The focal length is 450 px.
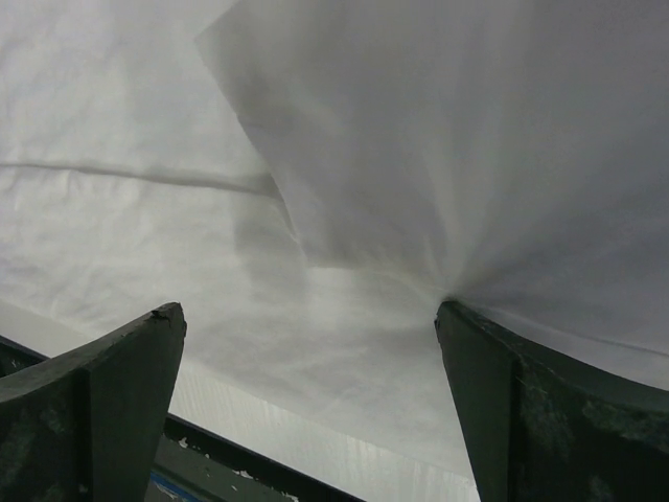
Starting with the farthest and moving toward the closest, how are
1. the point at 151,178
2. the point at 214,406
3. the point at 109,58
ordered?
the point at 214,406, the point at 151,178, the point at 109,58

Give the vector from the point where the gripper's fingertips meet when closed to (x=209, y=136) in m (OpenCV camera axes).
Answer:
(-0.037, -0.061, 0.011)

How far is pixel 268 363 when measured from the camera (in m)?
0.206

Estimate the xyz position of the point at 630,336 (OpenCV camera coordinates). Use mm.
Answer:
(82, 24, 128)

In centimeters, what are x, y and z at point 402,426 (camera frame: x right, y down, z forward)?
(2.8, 7.2, 18.6)

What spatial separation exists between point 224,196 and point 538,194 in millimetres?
108

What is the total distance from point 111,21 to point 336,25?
0.088m

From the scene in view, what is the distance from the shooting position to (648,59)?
9.9 cm

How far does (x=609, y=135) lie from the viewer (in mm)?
109

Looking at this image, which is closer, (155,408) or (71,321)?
(155,408)

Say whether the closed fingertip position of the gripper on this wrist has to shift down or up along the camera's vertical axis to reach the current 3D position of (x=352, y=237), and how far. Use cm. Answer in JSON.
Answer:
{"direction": "up", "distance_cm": 2.4}

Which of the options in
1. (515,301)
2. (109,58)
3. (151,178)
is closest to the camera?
(515,301)

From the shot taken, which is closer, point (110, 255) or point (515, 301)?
point (515, 301)

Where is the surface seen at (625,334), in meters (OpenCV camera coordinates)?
(0.081, 0.023, 0.129)

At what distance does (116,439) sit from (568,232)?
0.122m

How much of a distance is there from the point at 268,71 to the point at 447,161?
2.41 inches

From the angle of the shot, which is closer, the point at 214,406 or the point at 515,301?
the point at 515,301

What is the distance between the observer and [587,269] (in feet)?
0.410

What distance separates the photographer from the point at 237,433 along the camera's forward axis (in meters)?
0.250

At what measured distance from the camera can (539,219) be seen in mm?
124

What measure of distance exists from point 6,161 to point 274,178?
16.6 cm

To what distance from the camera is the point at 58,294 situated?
26.7 cm

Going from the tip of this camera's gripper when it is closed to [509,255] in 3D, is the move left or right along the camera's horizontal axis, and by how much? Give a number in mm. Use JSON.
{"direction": "right", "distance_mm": 58}

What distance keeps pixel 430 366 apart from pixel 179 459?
22.1cm

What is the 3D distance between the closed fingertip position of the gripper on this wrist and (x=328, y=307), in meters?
0.025

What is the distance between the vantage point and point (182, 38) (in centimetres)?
14.6

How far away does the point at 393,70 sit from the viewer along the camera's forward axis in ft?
0.403
